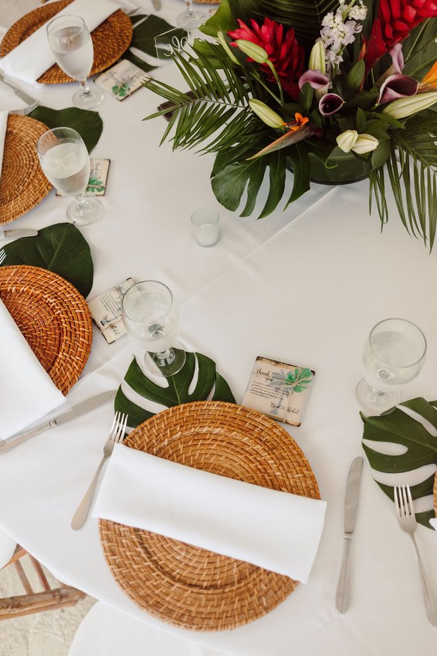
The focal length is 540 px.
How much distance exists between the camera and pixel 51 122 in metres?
1.20

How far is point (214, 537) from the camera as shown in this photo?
2.35ft

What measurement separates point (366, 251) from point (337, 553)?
513 mm

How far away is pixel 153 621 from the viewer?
69cm

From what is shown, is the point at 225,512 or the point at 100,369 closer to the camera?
the point at 225,512

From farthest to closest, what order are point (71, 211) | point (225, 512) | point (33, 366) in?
1. point (71, 211)
2. point (33, 366)
3. point (225, 512)

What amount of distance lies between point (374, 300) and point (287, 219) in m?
0.23

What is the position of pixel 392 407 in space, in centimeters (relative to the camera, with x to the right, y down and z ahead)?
(26, 12, 81)

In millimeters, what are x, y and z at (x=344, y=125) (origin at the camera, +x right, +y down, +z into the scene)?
(196, -317, 841)

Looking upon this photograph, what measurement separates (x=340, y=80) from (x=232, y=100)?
352mm

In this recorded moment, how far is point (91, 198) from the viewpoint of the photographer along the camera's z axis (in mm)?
1084

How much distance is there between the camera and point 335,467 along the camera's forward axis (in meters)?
0.78

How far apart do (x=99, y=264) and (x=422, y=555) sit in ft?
2.32

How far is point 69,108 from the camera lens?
1.22m

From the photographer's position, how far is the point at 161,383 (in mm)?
869

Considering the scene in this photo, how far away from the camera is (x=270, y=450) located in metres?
0.78

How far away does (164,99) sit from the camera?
1.20 meters

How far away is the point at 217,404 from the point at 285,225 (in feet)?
1.26

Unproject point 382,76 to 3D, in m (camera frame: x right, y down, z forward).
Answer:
(0.26, -0.40, 0.85)

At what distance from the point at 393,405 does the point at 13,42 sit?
1226 mm

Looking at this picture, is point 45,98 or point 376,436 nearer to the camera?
point 376,436

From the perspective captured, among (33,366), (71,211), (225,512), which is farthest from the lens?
(71,211)

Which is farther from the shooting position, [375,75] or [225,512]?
[375,75]
